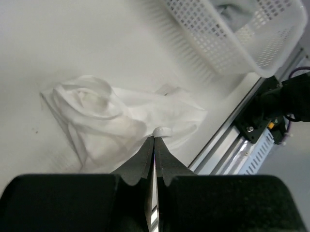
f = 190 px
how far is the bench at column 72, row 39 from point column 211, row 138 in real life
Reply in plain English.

distance from point column 211, row 138 to the bench at column 72, row 39 is roughly 30 centimeters

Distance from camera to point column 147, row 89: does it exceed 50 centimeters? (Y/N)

N

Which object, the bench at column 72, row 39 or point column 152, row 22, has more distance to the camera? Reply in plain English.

From the camera's viewpoint, the farther of the bench at column 72, row 39 and point column 152, row 22 is point column 152, row 22.

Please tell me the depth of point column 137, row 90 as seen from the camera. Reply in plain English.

Point column 137, row 90 has a depth from the camera of 32 centimeters.

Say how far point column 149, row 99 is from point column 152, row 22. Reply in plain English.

The distance separating point column 149, row 99 and point column 152, row 22 is roughly 17 centimeters.

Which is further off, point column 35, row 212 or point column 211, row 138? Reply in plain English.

Depth comparison of point column 35, row 212 and point column 211, row 138: the farther is point column 211, row 138.

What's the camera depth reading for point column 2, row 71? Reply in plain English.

The camera sees point column 2, row 71 at a depth of 25 centimeters.

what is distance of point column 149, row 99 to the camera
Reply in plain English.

Point column 149, row 99 sits 32 centimeters from the camera.

